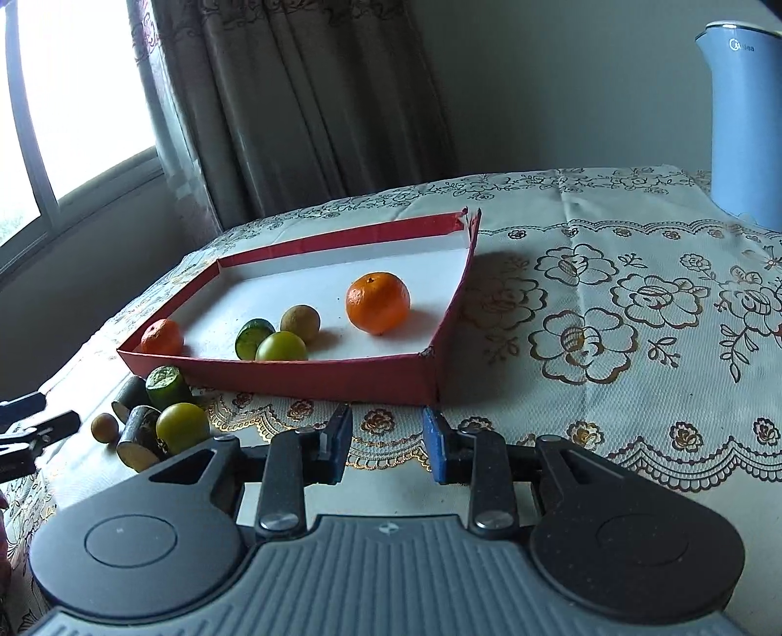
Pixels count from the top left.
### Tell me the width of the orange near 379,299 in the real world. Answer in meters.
0.043 m.

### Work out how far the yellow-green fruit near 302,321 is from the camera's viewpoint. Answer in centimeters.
25.6 cm.

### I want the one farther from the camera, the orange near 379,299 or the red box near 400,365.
The orange.

